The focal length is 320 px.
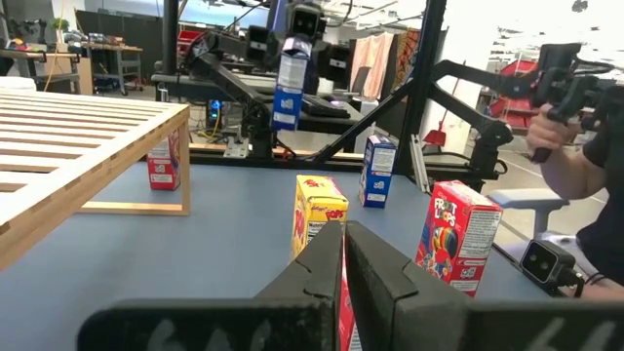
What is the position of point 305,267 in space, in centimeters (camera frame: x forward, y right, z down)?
(7.1, -0.2, 2.0)

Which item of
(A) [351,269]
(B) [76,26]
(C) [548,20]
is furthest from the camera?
(B) [76,26]

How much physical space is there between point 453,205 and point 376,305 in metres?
0.32

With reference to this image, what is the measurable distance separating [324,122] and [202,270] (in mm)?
977

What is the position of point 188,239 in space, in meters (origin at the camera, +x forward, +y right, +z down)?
(0.441, -0.176, 0.085)

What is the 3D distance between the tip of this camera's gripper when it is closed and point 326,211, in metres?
0.20

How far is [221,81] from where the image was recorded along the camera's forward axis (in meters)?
0.76

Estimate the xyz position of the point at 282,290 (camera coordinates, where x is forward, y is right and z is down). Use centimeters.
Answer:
(6.1, -0.6, 2.2)

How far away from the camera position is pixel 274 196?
0.61 m

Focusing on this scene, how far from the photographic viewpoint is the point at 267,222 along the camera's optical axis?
51.3 cm

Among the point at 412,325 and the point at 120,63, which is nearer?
the point at 412,325

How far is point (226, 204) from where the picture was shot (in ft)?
1.84

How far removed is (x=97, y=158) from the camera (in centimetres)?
20.5

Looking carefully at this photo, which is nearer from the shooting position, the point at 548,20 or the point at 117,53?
the point at 548,20

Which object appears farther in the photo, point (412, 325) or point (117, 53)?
point (117, 53)

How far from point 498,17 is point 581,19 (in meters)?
0.86

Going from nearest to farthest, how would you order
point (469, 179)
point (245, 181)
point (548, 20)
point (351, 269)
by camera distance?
point (351, 269) → point (245, 181) → point (469, 179) → point (548, 20)

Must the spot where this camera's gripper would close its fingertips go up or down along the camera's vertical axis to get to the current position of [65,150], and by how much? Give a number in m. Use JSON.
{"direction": "up", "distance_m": 0.039}

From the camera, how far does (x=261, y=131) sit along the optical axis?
0.75m

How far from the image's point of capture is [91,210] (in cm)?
48.3

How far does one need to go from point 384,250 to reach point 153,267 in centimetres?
37.4

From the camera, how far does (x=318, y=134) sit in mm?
1306

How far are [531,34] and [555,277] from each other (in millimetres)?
4520

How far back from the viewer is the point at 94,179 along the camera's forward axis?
190 mm

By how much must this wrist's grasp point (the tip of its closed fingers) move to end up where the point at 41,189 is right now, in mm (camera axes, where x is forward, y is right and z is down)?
(44, -144, -14)

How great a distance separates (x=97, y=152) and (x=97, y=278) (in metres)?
0.21

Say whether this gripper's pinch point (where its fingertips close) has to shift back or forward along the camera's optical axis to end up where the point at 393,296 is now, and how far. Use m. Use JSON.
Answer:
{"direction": "back", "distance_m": 0.050}
